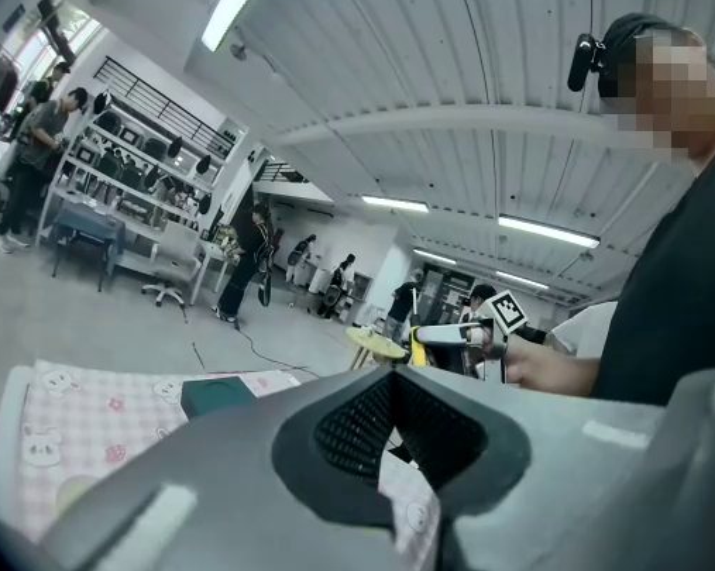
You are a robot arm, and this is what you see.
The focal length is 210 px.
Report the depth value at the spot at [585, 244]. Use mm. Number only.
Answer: 1486
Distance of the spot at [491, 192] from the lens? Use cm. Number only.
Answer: 219.5
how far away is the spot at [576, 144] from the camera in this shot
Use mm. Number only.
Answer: 945
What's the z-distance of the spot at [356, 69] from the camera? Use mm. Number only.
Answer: 1354
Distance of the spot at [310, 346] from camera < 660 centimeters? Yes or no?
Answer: yes
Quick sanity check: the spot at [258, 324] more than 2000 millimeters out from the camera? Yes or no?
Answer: yes
